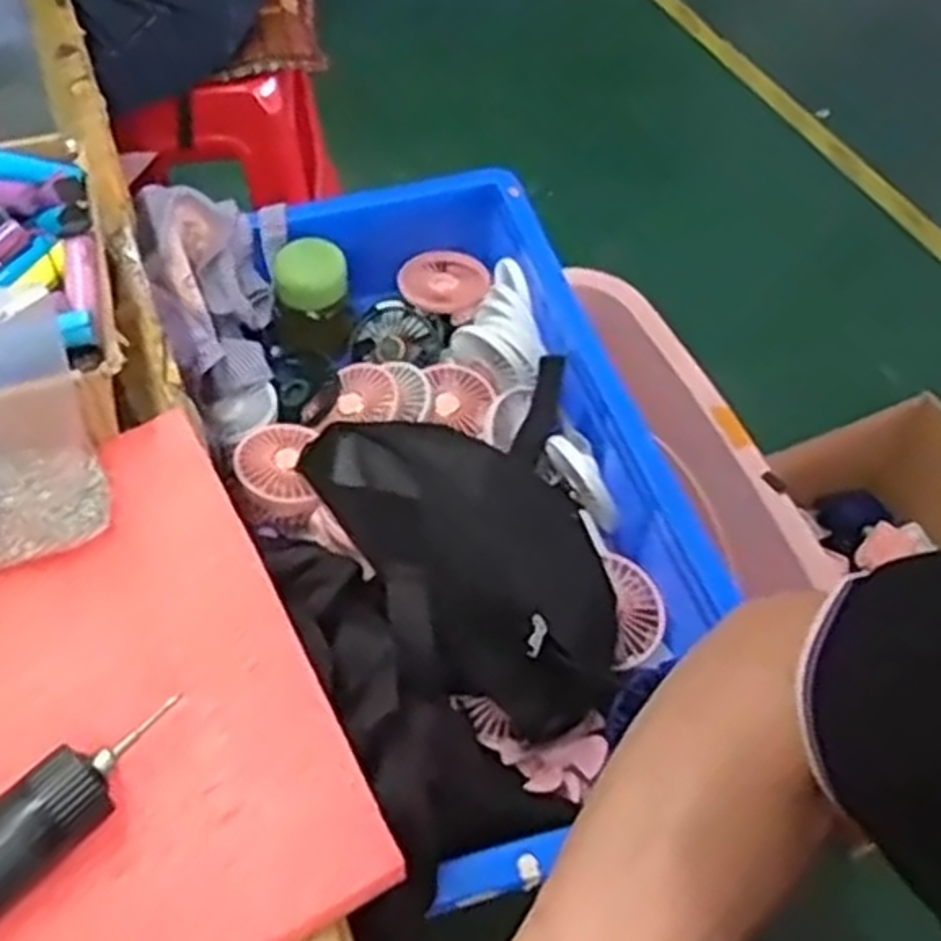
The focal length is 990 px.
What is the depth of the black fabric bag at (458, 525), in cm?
71.4
